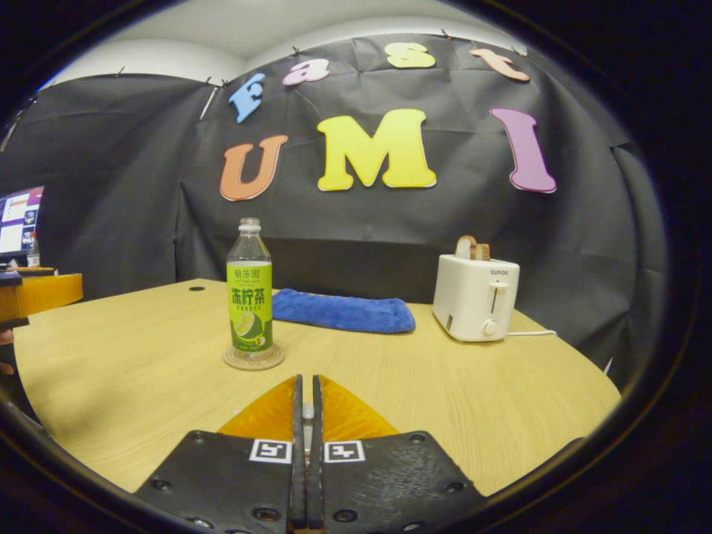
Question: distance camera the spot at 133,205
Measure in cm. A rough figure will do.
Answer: Approximately 61 cm.

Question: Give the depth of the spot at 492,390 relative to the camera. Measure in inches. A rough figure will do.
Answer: About 9 in.

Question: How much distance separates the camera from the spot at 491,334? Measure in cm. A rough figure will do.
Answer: Its depth is about 37 cm.

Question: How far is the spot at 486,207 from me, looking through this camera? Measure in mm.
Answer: The spot at 486,207 sits about 552 mm away.

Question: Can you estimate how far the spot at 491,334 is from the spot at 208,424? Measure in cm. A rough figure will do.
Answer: roughly 45 cm

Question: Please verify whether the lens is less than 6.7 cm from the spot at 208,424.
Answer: nope

